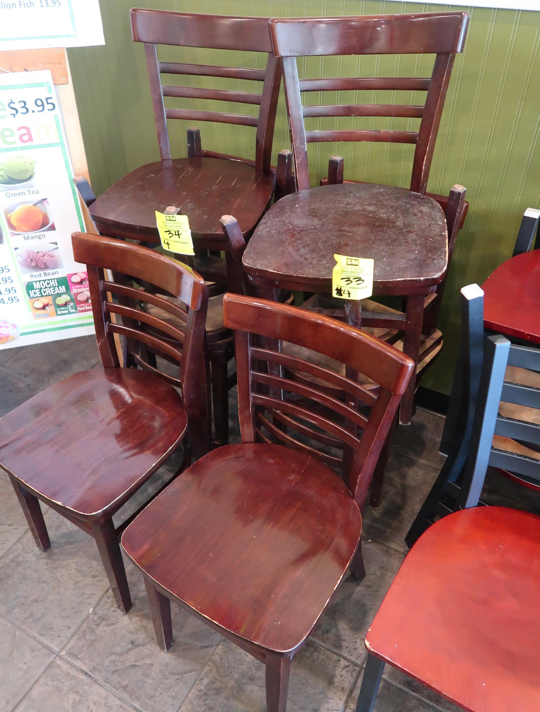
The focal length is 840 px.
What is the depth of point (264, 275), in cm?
160.8
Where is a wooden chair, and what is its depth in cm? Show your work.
Position in the image: (429, 115)
Opposite edges: (357, 18), (409, 419)
Apparent size = √((409 - 357)² + (419 - 18)²) = 404 px
Physical size ≈ 85.4 cm
Depth = focal length × physical size / apparent size = 840 × 85.4 / 404 = 177.6 cm
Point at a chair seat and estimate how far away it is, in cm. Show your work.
Position in the image: (250, 541)
Opposite edges: (124, 535), (355, 545)
Apparent size = √((355 - 124)² + (545 - 535)²) = 231 px
Physical size ≈ 42.3 cm
Depth = focal length × physical size / apparent size = 840 × 42.3 / 231 = 153.8 cm
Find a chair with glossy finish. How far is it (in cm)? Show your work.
Position in the image: (366, 203)
Opposite edges: (366, 18), (400, 419)
Apparent size = √((400 - 366)² + (419 - 18)²) = 402 px
Physical size ≈ 83.9 cm
Depth = focal length × physical size / apparent size = 840 × 83.9 / 402 = 175.3 cm
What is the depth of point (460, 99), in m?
1.957
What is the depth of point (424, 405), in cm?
239.2
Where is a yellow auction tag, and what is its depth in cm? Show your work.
Position in the image: (174, 233)
Opposite edges: (156, 210), (189, 254)
Apparent size = √((189 - 156)² + (254 - 210)²) = 55 px
Physical size ≈ 11.5 cm
Depth = focal length × physical size / apparent size = 840 × 11.5 / 55 = 175.6 cm
